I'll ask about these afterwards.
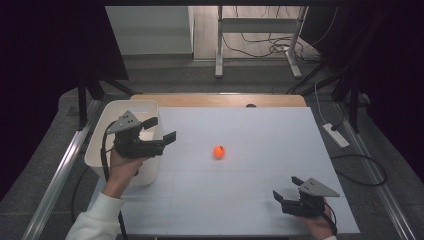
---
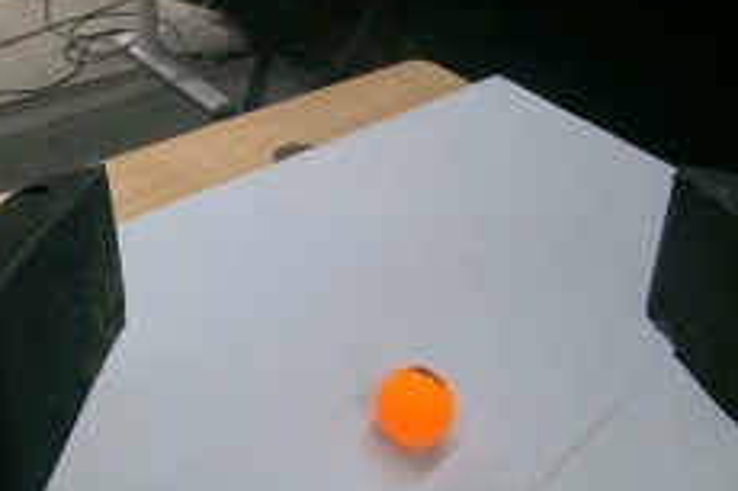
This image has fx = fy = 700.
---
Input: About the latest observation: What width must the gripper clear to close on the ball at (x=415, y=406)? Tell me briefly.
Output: The true width of the ball at (x=415, y=406) is 3.8 cm.
